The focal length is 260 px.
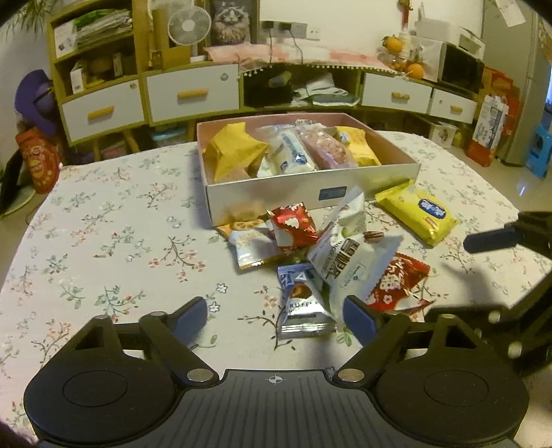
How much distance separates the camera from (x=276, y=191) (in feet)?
0.791

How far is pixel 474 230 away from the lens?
261 mm

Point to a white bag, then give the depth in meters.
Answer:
(348, 255), 0.160 meters

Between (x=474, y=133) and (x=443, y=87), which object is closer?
(x=443, y=87)

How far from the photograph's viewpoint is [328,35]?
103.9cm

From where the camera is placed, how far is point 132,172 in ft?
1.116

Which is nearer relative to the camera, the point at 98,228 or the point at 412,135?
the point at 98,228

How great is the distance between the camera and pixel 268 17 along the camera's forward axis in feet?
2.976

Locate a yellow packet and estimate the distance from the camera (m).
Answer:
(419, 214), 0.241 m

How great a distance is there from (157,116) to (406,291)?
1063 mm

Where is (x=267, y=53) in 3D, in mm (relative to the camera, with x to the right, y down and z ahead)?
(-38, -747, 850)

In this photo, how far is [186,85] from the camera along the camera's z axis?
0.832 meters

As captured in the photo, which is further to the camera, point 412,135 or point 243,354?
point 412,135

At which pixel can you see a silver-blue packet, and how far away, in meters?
[304, 303], 0.174 meters

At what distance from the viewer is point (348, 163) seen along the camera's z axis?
27.0cm

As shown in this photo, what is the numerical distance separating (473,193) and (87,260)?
545mm

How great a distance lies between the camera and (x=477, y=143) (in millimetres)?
1211

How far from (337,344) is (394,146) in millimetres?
274

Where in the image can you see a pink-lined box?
(311, 188)

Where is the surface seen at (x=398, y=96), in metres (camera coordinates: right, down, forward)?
(0.618, -0.717, 1.056)

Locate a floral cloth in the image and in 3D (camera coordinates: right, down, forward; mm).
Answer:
[120, 241], at (-165, 4, 236)

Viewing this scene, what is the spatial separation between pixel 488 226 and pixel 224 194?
1.123 ft
